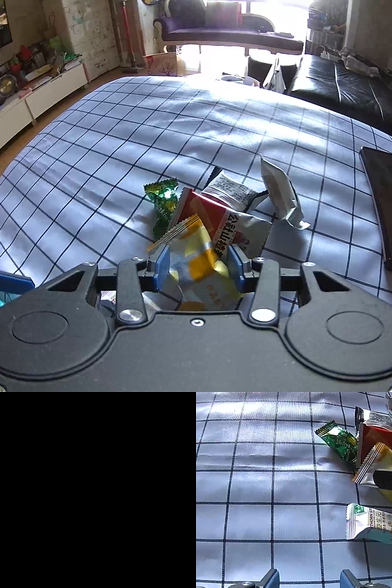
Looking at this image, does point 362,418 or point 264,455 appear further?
point 362,418

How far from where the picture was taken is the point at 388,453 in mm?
201

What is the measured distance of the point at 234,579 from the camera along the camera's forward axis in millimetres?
169

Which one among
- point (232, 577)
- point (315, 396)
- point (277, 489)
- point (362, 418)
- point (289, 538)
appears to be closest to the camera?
point (232, 577)

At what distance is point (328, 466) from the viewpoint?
0.229 meters

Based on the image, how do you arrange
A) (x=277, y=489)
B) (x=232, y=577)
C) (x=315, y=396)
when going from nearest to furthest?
(x=232, y=577), (x=277, y=489), (x=315, y=396)

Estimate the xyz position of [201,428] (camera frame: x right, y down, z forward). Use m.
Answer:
(-0.107, -0.074, 0.242)

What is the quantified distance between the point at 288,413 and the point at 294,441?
4.7 centimetres

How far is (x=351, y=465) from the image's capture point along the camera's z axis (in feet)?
0.764

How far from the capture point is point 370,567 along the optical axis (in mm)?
183

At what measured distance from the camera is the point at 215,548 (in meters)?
0.181

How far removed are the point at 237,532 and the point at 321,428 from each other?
13.9 cm

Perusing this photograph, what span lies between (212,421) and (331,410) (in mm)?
145

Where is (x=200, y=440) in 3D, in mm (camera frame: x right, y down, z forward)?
(-105, -58, 233)

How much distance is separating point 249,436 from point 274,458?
0.134 ft

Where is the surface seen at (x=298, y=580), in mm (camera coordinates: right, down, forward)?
(3, 73, 173)

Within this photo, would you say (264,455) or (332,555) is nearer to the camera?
(332,555)

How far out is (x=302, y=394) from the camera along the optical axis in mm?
281

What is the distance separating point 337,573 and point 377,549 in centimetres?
4.5

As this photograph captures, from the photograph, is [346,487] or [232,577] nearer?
[232,577]

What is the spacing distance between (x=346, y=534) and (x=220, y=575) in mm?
115

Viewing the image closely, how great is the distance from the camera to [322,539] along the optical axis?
192 millimetres

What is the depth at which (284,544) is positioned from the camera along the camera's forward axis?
0.188 m
